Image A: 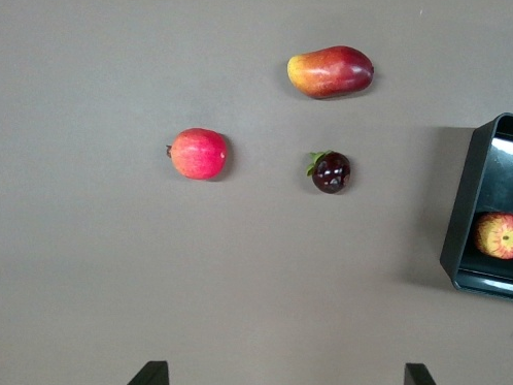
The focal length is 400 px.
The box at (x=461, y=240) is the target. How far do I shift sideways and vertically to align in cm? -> right: 21.6 cm, up: 1.8 cm
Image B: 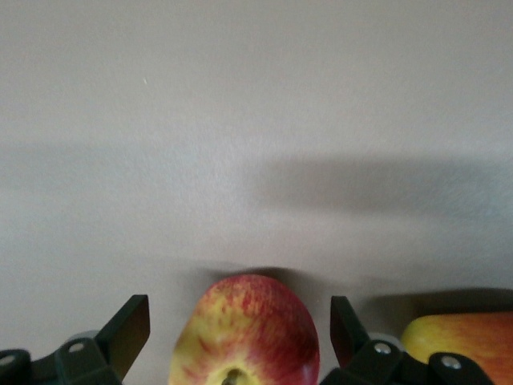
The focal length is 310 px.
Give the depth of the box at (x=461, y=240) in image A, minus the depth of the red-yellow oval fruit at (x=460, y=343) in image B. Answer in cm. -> 41.5 cm
